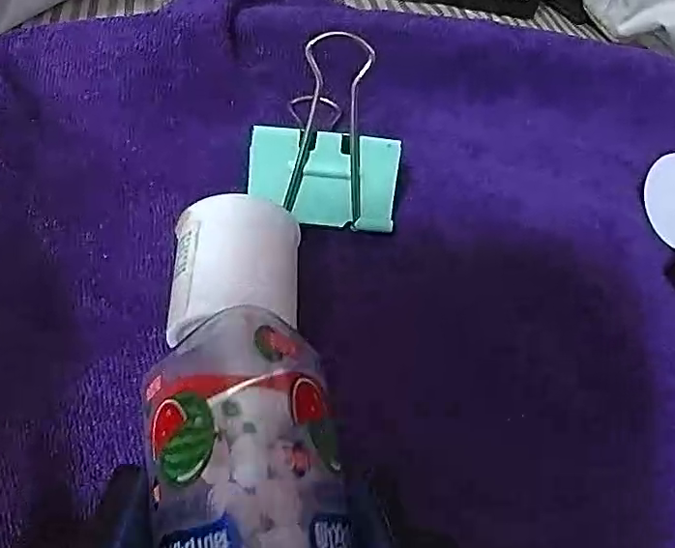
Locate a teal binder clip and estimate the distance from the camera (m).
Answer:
[324,171], 0.161 m

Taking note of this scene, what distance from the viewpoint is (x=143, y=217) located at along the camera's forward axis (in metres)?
0.156

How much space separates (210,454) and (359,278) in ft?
0.259

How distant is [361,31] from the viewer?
0.596 feet

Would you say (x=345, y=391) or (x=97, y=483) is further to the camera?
(x=345, y=391)

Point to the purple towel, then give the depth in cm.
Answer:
[549,433], 14.7 cm

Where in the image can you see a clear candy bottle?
(241,433)

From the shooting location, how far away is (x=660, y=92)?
0.224 m

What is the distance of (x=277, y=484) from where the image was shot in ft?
0.294

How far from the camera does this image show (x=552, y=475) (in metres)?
0.141

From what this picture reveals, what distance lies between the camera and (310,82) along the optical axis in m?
0.185

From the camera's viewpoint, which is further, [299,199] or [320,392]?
[299,199]

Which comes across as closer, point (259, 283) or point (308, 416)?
point (308, 416)

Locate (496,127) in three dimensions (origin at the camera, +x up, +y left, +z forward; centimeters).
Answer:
(5.4, -5.9, 20.9)

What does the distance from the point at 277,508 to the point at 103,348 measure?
0.219ft

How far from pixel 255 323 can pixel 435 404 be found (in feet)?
0.201

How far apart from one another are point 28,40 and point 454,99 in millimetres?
142

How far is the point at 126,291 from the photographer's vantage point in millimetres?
142

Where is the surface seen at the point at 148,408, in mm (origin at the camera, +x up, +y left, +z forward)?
(-25, 35, 105)

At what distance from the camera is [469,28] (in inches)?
7.59
